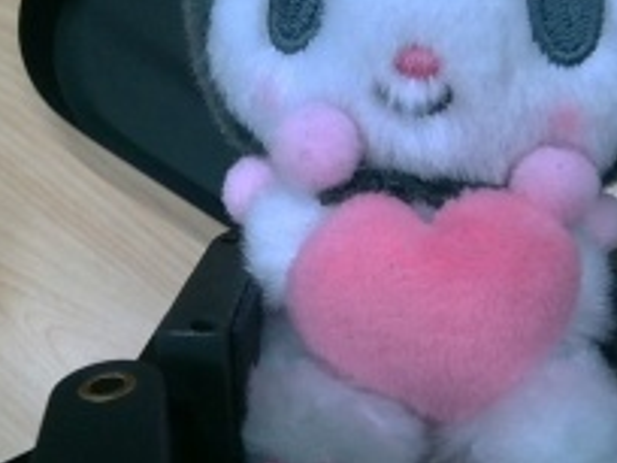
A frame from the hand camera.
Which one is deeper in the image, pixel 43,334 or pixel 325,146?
Pixel 43,334
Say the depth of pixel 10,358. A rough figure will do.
0.34 meters
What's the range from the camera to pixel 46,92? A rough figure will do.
0.35 meters
